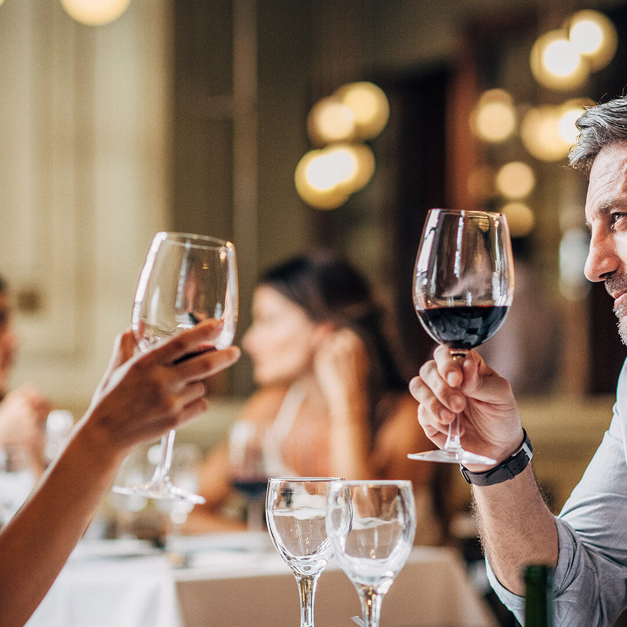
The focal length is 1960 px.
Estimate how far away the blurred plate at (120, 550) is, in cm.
294.1
